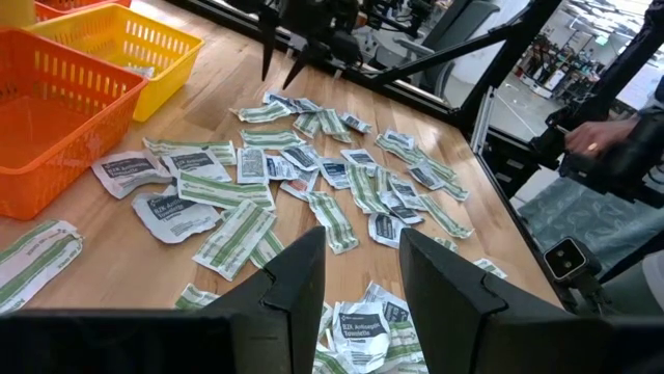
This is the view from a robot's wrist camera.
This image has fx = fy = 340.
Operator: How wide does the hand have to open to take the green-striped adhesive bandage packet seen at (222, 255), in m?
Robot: In reality, the green-striped adhesive bandage packet seen at (222, 255) is 0.034 m wide.
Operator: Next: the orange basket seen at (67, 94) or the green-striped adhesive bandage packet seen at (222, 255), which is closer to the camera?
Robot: Checking the orange basket seen at (67, 94) against the green-striped adhesive bandage packet seen at (222, 255), the one with less depth is the green-striped adhesive bandage packet.
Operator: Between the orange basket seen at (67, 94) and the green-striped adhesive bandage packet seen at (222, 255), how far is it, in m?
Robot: The 3D distance between the green-striped adhesive bandage packet seen at (222, 255) and the orange basket seen at (67, 94) comes to 0.216 m.
